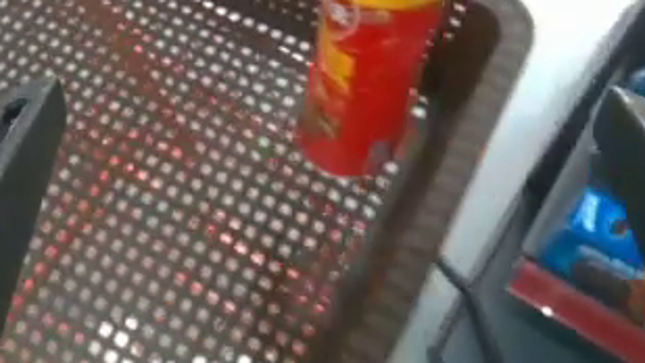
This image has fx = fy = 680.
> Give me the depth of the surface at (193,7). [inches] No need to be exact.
19 inches.
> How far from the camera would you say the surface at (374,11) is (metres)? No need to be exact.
0.27 metres.
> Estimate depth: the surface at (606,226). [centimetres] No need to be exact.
61 centimetres.
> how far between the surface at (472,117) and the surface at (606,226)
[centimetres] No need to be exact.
31 centimetres.
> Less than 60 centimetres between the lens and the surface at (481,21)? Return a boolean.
True
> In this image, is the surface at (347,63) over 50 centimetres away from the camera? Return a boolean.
False
